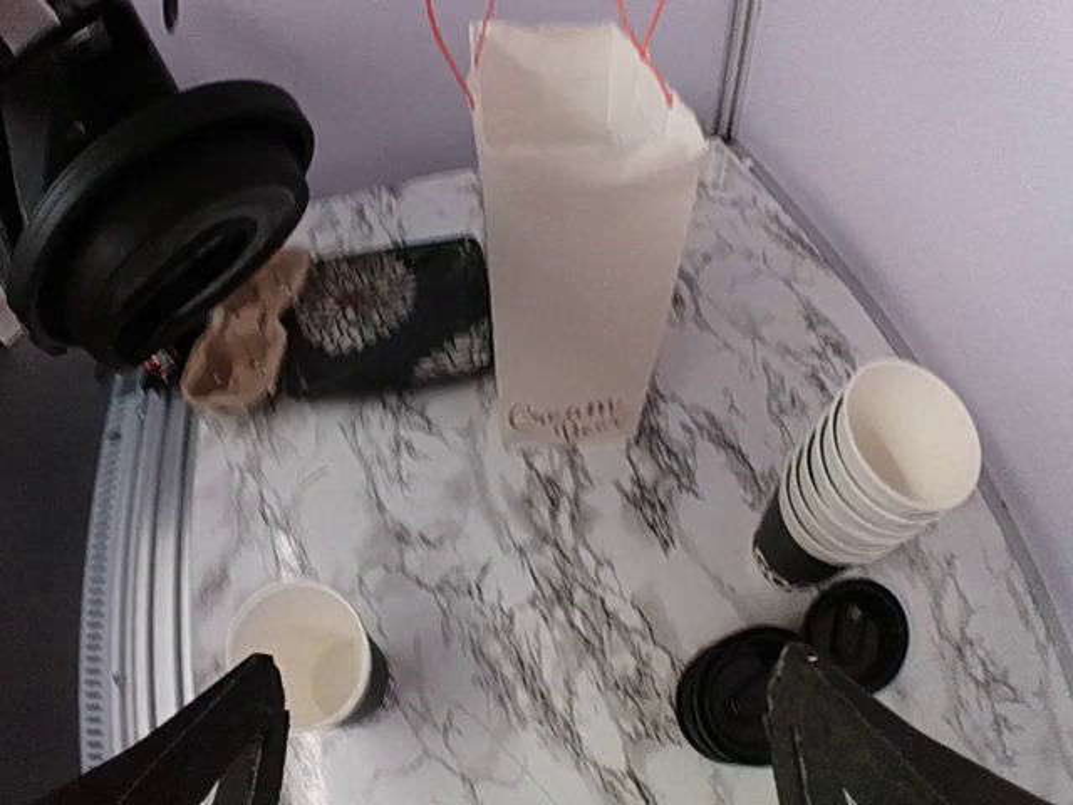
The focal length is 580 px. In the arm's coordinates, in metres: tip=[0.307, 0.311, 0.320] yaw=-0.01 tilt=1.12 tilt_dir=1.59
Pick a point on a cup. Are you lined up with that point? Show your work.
Cup: pixel (907, 440)
Spot straight below the gripper: (549, 758)
Offset right in the image ≈ 0.209 m
Offset up in the image ≈ 0.133 m
Image right, in the arm's axes = (cos(yaw), sin(yaw)) = (cos(-0.01), sin(-0.01)) = (1.000, -0.010)
Image up, in the arm's axes = (-sin(yaw), cos(yaw)) = (0.010, 1.000)
Move = offset right × image right + offset up × image up = 0.209 × (1.000, -0.010) + 0.133 × (0.010, 1.000) = (0.210, 0.131) m
Target = tip + move = (0.307, 0.311) + (0.210, 0.131) = (0.517, 0.442) m
Distance to move = √(0.210² + 0.131²) = 0.248 m
Lined up (within 0.02 m)? 0.248 ≥ 0.02, so no
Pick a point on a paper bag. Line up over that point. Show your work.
Paper bag: pixel (590, 150)
Spot straight below the gripper: (549, 758)
Offset right in the image ≈ 0.032 m
Offset up in the image ≈ 0.235 m
Image right, in the arm's axes = (cos(yaw), sin(yaw)) = (cos(-0.01), sin(-0.01)) = (1.000, -0.010)
Image up, in the arm's axes = (-sin(yaw), cos(yaw)) = (0.010, 1.000)
Move = offset right × image right + offset up × image up = 0.032 × (1.000, -0.010) + 0.235 × (0.010, 1.000) = (0.034, 0.235) m
Target = tip + move = (0.307, 0.311) + (0.034, 0.235) = (0.341, 0.546) m
Distance to move = √(0.034² + 0.235²) = 0.237 m
Lined up already (within 0.02 m)? 0.237 ≥ 0.02, so no
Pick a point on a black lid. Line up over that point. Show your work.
Black lid: pixel (855, 624)
Spot straight below the gripper: (549, 758)
Offset right in the image ≈ 0.233 m
Offset up in the image ≈ 0.070 m
Image right, in the arm's axes = (cos(yaw), sin(yaw)) = (cos(-0.01), sin(-0.01)) = (1.000, -0.010)
Image up, in the arm's axes = (-sin(yaw), cos(yaw)) = (0.010, 1.000)
Move = offset right × image right + offset up × image up = 0.233 × (1.000, -0.010) + 0.070 × (0.010, 1.000) = (0.234, 0.068) m
Target = tip + move = (0.307, 0.311) + (0.234, 0.068) = (0.541, 0.379) m
Distance to move = √(0.234² + 0.068²) = 0.244 m
Lined up already (within 0.02 m)? 0.244 ≥ 0.02, so no
